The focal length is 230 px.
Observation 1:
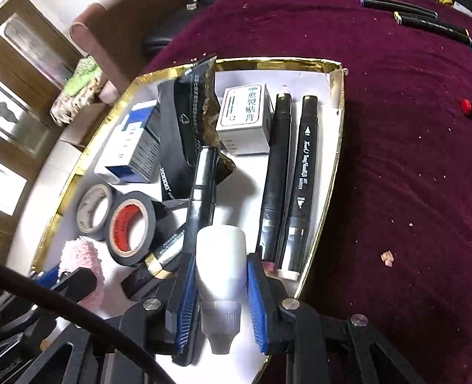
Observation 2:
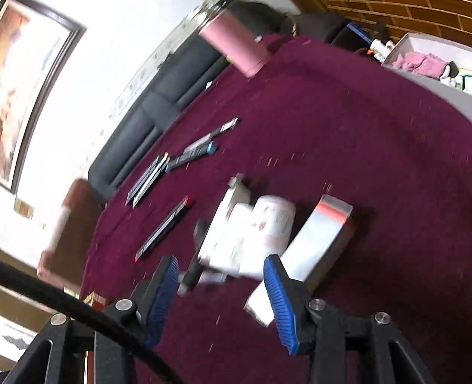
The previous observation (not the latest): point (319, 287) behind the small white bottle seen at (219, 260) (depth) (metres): 0.02
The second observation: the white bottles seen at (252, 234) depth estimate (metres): 0.19
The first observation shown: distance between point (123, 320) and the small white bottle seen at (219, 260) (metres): 0.05
